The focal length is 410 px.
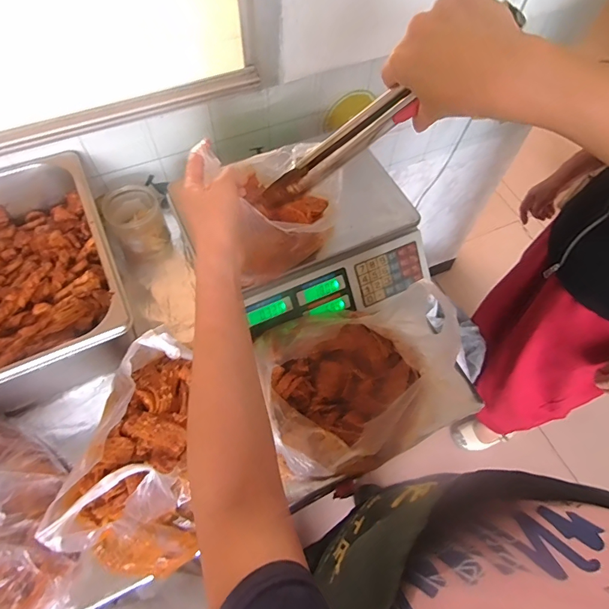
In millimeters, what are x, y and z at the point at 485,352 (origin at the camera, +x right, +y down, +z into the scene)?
(483, 129, 1104)

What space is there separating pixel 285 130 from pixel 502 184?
4.252 feet

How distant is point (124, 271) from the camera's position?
2.281 ft

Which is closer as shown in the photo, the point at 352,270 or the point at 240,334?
the point at 240,334

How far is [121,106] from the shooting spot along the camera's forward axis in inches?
24.95

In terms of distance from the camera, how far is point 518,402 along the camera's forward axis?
41.57 inches

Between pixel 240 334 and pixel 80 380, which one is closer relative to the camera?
pixel 240 334

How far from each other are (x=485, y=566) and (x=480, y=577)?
0.010 meters

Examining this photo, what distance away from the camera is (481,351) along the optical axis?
112.1cm

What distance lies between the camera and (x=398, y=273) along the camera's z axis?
25.34 inches

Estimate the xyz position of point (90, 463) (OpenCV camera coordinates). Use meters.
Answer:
(-0.214, 0.159, 0.413)

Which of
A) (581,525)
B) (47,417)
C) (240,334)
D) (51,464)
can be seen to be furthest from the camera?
(47,417)

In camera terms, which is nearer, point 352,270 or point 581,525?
point 581,525

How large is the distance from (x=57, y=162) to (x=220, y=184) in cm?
34.6

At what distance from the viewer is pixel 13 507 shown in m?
0.462

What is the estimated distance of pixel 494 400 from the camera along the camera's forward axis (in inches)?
45.03

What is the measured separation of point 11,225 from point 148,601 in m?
0.587

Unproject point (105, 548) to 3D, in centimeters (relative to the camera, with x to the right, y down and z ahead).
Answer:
(-21.3, 26.0, 44.2)

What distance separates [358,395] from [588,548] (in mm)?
323

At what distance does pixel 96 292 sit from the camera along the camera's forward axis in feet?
1.802

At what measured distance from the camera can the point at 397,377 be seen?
1.830ft

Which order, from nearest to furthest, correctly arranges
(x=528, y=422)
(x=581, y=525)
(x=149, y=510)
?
(x=581, y=525) → (x=149, y=510) → (x=528, y=422)

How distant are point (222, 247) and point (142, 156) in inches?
16.31
